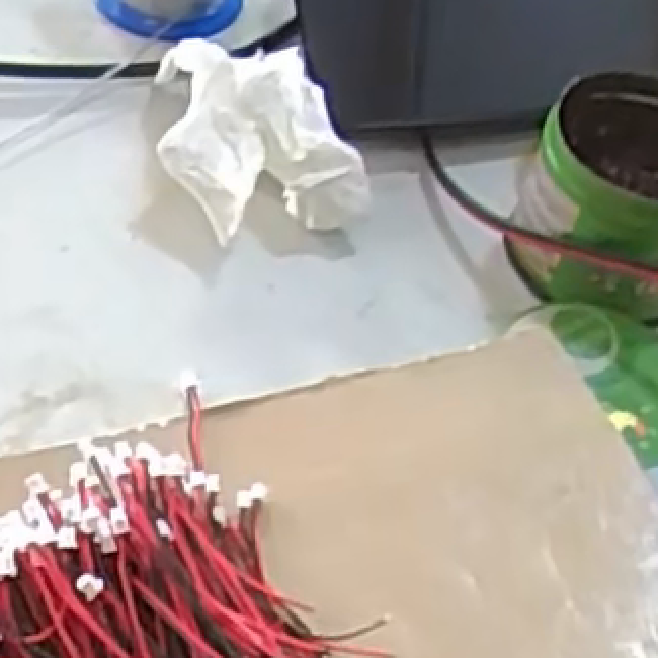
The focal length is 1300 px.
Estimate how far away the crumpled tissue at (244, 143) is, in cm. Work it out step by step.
Edges: (156, 153), (360, 154)
Real span ≈ 6.2 cm
Span in pixels = √((360 − 156)² + (154 − 153)²) = 204 px
Distance from the camera = focal length × real span ÷ span in pixels = 1300 × 6.2 ÷ 204 = 39.5 cm
